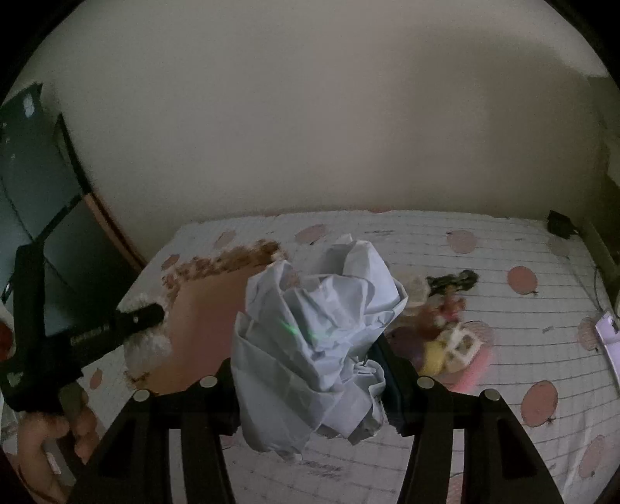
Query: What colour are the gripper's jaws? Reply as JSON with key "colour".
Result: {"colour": "black"}
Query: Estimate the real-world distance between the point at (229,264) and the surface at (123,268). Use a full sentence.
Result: The 3D distance between the point at (229,264) and the surface at (123,268) comes to 136.5 cm.
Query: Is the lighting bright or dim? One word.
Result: Dim
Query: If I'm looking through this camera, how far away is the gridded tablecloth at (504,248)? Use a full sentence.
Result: From the viewpoint of this photo, the gridded tablecloth at (504,248) is 34.5 cm away.
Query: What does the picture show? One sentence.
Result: A gripper holds a crumpled piece of white paper above a table covered with a gridded, dotted cloth, with assorted small items behind it and a hand holding a black device at the left.
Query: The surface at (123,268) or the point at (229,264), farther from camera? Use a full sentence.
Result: For the surface at (123,268) versus the point at (229,264), the deeper object is the surface at (123,268).
